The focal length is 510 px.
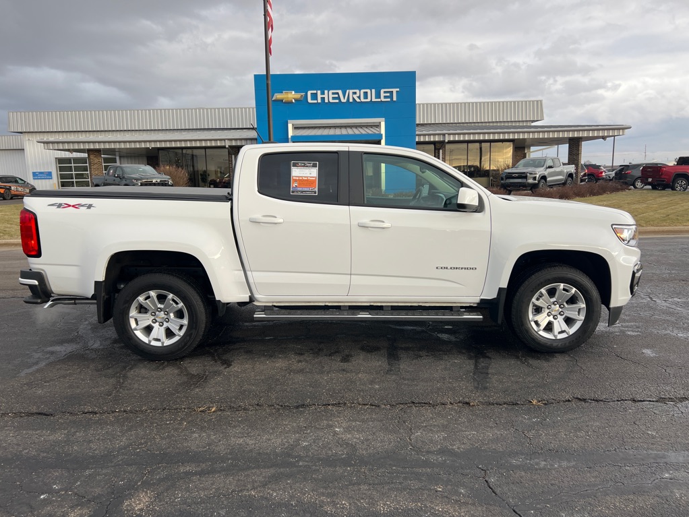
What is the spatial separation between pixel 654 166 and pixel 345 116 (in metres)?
15.5

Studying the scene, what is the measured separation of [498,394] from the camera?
13.0 feet

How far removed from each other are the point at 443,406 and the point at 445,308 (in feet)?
5.00

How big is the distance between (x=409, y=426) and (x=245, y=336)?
8.41 feet

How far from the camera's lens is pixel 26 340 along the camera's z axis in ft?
17.9

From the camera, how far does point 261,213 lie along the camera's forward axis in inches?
181

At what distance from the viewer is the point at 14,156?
164 ft

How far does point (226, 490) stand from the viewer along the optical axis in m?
2.78

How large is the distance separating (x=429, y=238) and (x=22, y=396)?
362cm

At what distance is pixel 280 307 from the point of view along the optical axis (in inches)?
194

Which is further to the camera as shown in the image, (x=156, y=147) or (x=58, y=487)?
(x=156, y=147)

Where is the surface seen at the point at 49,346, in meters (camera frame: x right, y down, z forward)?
(-3.06, 0.91, 5.25)

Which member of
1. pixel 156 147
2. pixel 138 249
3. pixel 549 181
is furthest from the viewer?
pixel 156 147

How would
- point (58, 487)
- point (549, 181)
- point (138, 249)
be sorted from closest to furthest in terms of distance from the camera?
1. point (58, 487)
2. point (138, 249)
3. point (549, 181)

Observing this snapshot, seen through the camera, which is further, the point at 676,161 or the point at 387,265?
the point at 676,161

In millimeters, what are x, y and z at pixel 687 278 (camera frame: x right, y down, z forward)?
(5506, 313, 8109)

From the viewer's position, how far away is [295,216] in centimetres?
459

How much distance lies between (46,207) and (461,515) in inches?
166

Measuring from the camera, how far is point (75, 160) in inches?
1595

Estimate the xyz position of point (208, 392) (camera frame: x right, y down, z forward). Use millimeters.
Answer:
(-1093, 1079, 4070)

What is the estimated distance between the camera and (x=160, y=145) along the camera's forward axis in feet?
95.6

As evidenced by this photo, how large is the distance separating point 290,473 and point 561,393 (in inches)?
89.9

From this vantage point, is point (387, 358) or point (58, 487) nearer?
point (58, 487)
